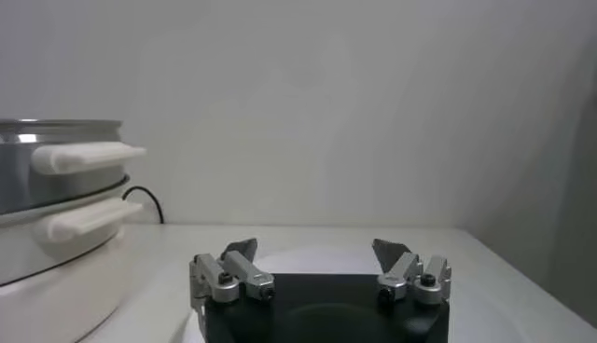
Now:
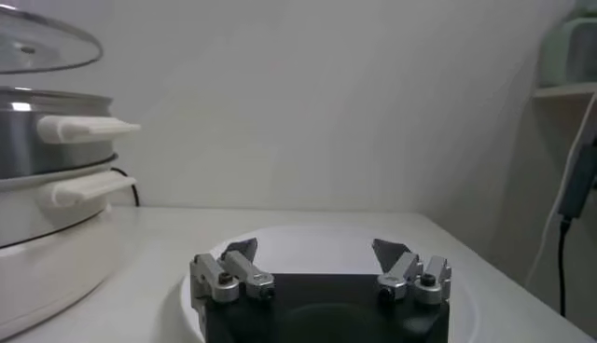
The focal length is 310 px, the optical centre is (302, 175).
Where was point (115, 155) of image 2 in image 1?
[126, 177]
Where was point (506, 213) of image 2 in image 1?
[565, 229]
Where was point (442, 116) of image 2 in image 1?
[484, 120]
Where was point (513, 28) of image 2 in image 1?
[569, 16]
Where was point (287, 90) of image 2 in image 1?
[310, 101]
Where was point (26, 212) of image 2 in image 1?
[23, 247]
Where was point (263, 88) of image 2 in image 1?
[284, 99]
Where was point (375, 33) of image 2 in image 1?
[404, 33]
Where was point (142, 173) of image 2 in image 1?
[165, 191]
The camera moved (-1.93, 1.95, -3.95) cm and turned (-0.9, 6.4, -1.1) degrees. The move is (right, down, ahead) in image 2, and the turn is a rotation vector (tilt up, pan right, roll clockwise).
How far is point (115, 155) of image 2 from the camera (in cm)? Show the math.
Match in image 1: (126, 177)
Lens distortion: small
Without the rotation = (126, 177) rotated by (0.9, -6.4, 1.1) degrees = (77, 168)
Disparity in x = 77 − 115 = -38 px
Pixels from centre = 77 − 302 = -225 px
Depth = (focal length × move right − pixels from centre × move ahead) ÷ disparity = (310 × (-1.93) − (-225) × (-3.95)) ÷ (-38) = (-598.3 − 888.75) ÷ (-38) = -1487.05 ÷ (-38) = 39.1 cm
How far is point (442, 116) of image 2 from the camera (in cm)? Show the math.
Match in image 1: (484, 120)
Lens distortion: small
Without the rotation = (484, 120) rotated by (0.9, -6.4, 1.1) degrees = (442, 121)
Disparity in y = 121 − 116 = 5 px, too small to triangulate
Depth by eye ≈ 67.9 cm
